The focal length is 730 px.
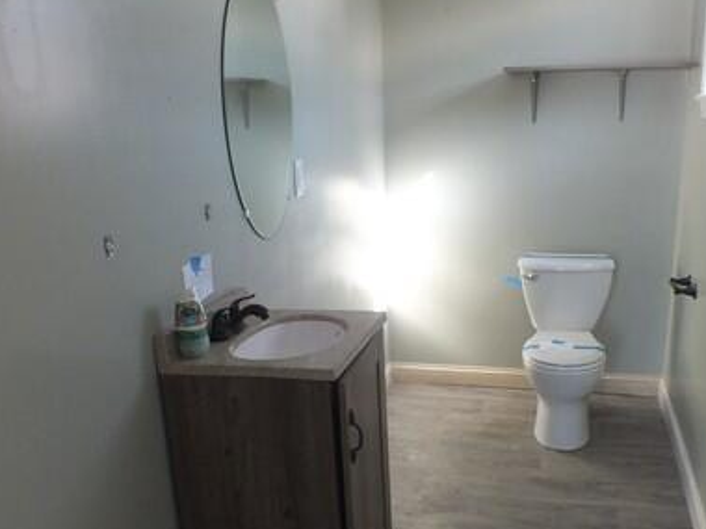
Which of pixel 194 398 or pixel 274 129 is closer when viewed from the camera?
pixel 194 398

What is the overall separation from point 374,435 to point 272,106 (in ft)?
3.60

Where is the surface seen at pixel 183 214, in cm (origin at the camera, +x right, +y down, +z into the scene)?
(-43, -12, 186)

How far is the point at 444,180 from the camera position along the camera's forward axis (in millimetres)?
3677

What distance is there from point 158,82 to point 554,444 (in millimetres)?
2294

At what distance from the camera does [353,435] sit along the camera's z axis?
1.76 metres

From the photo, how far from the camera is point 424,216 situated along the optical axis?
147 inches

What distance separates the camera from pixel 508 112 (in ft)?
11.6

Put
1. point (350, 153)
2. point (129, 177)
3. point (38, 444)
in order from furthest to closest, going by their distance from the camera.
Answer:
point (350, 153) → point (129, 177) → point (38, 444)

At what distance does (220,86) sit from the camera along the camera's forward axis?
205cm

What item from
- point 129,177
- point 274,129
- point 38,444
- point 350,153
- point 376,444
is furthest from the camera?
point 350,153

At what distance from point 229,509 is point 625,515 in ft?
5.23

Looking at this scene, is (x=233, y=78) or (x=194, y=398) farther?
(x=233, y=78)

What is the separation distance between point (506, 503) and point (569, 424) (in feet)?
1.90

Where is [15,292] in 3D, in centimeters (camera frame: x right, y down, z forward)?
(-59, 5, 130)

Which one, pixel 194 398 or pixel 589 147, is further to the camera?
pixel 589 147

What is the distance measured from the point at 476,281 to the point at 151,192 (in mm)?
2334

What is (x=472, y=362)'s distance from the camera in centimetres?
387

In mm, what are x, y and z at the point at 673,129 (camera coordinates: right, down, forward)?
(1479, -623, 3358)

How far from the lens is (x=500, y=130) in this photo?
11.7 feet

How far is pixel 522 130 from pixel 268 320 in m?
1.96

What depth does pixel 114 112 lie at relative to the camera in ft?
5.16

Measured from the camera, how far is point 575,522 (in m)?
2.60
